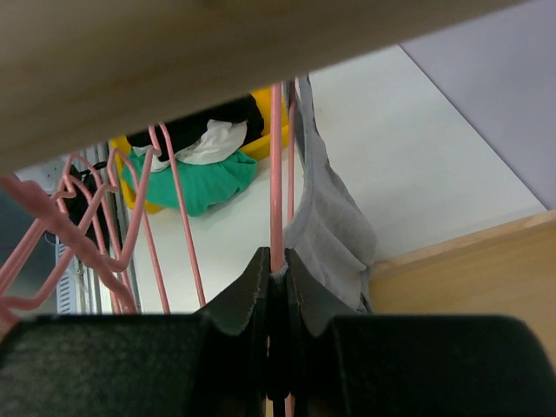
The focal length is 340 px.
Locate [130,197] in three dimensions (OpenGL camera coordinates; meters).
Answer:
(-0.293, 0.028, -0.658)

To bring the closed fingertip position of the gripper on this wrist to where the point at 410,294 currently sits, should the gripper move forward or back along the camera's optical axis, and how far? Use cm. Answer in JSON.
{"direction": "forward", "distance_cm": 38.3}

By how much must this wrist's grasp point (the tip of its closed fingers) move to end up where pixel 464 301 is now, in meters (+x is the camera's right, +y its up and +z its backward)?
(0.280, -0.116, -0.364)

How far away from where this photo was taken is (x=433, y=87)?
0.714 m

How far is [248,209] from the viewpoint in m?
0.663

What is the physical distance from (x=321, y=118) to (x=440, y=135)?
9.57 inches

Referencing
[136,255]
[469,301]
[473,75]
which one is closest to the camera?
[469,301]

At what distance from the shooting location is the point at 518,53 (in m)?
0.486

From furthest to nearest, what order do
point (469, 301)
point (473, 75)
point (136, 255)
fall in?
point (136, 255) → point (473, 75) → point (469, 301)

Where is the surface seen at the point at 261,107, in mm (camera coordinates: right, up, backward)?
(-47, 239, -773)

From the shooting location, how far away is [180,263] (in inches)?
25.13

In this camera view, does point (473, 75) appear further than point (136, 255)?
No

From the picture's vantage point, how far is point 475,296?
1.685 feet

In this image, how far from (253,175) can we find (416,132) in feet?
1.098

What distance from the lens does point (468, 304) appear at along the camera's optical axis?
1.674 ft

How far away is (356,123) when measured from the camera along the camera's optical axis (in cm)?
71.0

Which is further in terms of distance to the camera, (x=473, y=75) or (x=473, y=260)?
(x=473, y=75)

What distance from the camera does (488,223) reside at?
566 mm

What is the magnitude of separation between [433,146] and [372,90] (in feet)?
0.624

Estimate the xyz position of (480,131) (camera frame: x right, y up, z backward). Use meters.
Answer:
(0.378, 0.153, -0.639)

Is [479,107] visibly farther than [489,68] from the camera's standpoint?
Yes

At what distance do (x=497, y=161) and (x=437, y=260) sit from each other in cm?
23.8

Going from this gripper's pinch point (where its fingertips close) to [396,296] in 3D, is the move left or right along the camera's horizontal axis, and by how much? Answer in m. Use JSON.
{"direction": "right", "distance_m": 0.183}

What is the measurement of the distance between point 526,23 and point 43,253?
0.935 metres

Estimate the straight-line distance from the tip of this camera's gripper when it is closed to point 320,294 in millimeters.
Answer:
58

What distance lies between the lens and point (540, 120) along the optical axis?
497 millimetres

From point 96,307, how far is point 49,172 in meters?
0.256
